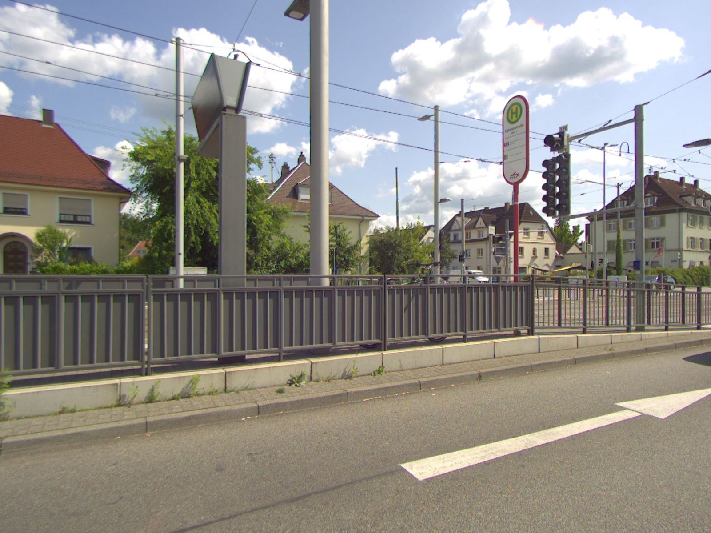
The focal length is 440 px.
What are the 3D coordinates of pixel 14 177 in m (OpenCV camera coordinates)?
(-19.14, -4.81, 24.67)

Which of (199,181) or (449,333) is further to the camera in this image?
(199,181)

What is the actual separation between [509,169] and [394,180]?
3903 cm

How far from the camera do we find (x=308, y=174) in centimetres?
559

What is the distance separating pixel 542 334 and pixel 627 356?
139 centimetres

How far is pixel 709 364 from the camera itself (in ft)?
21.6

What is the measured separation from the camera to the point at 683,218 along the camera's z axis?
198 ft

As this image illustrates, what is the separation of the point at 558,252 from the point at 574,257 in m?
2.96

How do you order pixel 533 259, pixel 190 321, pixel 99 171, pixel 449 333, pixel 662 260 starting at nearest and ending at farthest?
pixel 190 321 → pixel 449 333 → pixel 99 171 → pixel 662 260 → pixel 533 259

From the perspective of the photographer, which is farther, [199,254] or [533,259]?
[533,259]

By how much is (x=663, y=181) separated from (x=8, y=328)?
81419mm

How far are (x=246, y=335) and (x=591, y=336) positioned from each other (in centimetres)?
614

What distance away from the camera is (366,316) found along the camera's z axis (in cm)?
563

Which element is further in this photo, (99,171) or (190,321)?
(99,171)

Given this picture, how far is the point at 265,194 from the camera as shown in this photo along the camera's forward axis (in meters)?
34.1

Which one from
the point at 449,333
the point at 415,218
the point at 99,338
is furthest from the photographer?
the point at 415,218

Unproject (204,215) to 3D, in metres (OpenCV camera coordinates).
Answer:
(-8.53, -2.77, 24.72)

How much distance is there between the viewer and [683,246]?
2377 inches

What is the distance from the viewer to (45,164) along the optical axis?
26756 mm

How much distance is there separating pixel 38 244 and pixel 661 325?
82.8 feet

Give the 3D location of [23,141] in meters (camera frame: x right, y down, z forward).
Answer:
(-20.56, -7.42, 27.26)

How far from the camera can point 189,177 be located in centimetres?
2502

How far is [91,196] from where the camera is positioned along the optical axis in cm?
2699
